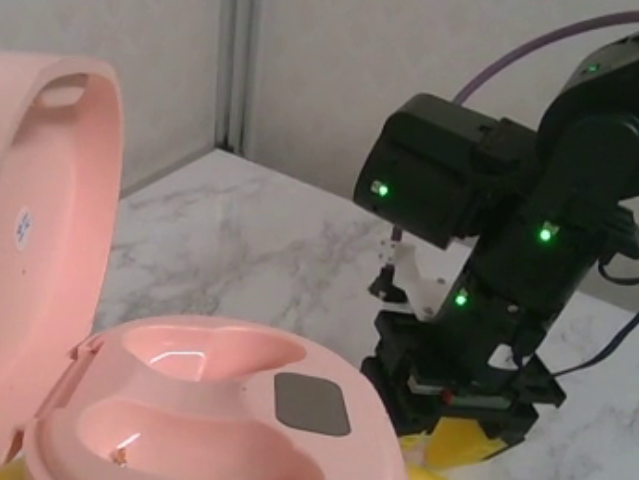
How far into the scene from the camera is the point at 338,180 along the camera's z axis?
90.6cm

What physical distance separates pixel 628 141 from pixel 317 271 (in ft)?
1.280

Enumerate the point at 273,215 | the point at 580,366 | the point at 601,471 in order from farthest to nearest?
the point at 273,215 > the point at 580,366 > the point at 601,471

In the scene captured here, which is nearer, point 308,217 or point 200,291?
point 200,291

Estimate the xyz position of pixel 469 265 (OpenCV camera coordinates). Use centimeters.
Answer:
(8.1, 1.5, 41.9)

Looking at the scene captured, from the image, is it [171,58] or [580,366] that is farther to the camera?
[171,58]

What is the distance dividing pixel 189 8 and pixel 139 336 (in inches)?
29.84

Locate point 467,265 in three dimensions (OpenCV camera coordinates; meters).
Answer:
(0.081, 0.015, 0.422)

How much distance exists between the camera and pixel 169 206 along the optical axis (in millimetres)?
755

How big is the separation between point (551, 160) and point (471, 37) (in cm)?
43.5

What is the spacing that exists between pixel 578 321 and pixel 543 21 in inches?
10.83

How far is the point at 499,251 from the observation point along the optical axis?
15.59 inches

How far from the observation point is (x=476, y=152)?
0.385 meters

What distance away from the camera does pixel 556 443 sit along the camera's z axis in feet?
1.791

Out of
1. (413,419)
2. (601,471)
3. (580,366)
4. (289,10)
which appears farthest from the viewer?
(289,10)

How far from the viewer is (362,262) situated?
0.716 meters

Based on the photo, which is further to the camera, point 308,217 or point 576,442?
point 308,217

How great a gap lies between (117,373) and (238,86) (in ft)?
2.780

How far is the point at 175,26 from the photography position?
2.583ft

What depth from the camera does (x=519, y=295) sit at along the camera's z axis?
39.8cm

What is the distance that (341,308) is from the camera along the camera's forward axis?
0.647m

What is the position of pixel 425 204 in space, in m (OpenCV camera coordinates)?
(0.055, -0.018, 0.404)

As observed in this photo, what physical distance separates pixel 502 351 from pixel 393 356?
60 millimetres
